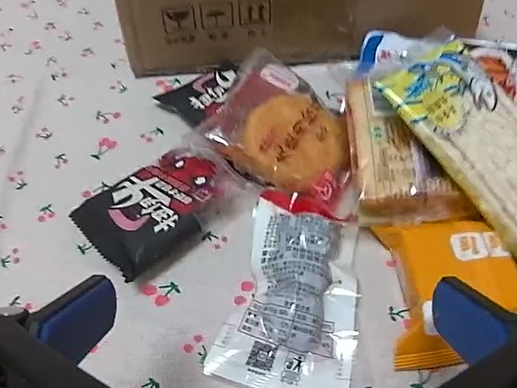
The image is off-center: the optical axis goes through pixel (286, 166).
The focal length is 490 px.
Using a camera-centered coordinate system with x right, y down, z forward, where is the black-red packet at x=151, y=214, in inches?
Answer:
[-2.4, 0.9, 9.1]
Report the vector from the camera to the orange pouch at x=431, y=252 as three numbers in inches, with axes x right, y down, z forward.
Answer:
[2.7, 1.5, 8.1]
